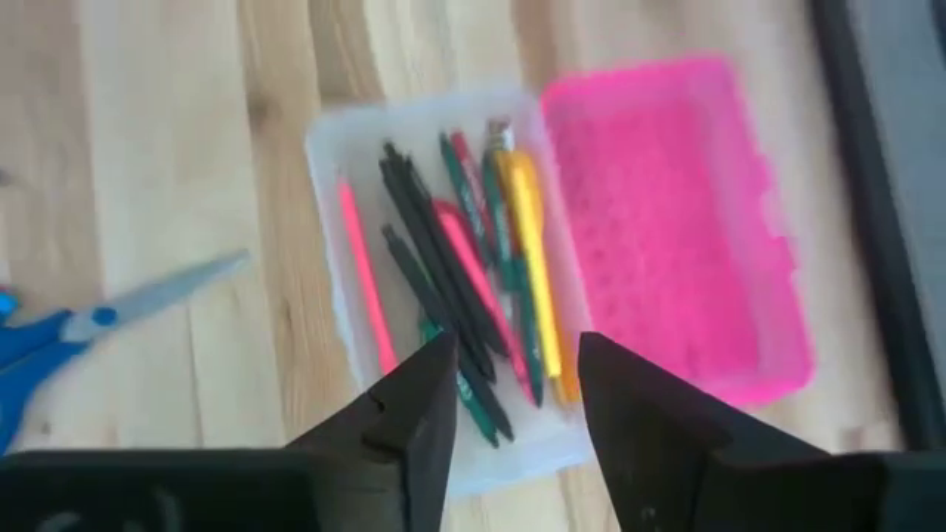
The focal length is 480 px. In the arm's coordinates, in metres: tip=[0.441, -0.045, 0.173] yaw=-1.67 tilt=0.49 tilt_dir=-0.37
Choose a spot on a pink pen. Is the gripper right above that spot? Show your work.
Pink pen: at (451, 216)
Spot straight below the gripper: (449, 335)
Offset right in the image ≈ -0.001 m
Offset up in the image ≈ 0.070 m
Image right, in the arm's axes = (cos(yaw), sin(yaw)) = (cos(-1.67), sin(-1.67)) = (-0.099, -0.995)
Image up, in the arm's axes = (-sin(yaw), cos(yaw)) = (0.995, -0.099)
Move = offset right × image right + offset up × image up = -0.001 × (-0.099, -0.995) + 0.070 × (0.995, -0.099) = (0.070, -0.006) m
New position = tip + move = (0.441, -0.045) + (0.070, -0.006) = (0.511, -0.051) m
Length of the move = √(0.070² + (-0.006)²) = 0.070 m
Lined up (within 0.02 m)? 0.070 ≥ 0.02, so no
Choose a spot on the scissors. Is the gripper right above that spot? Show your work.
Scissors: at (40, 345)
Spot straight below the gripper: (449, 335)
Offset right in the image ≈ -0.219 m
Offset up in the image ≈ -0.006 m
Image right, in the arm's axes = (cos(yaw), sin(yaw)) = (cos(-1.67), sin(-1.67)) = (-0.099, -0.995)
Image up, in the arm's axes = (-sin(yaw), cos(yaw)) = (0.995, -0.099)
Move = offset right × image right + offset up × image up = -0.219 × (-0.099, -0.995) + (-0.006) × (0.995, -0.099) = (0.016, 0.218) m
New position = tip + move = (0.441, -0.045) + (0.016, 0.218) = (0.457, 0.173) m
Length of the move = √(0.016² + 0.218²) = 0.219 m
Lined up (within 0.02 m)? 0.219 ≥ 0.02, so no
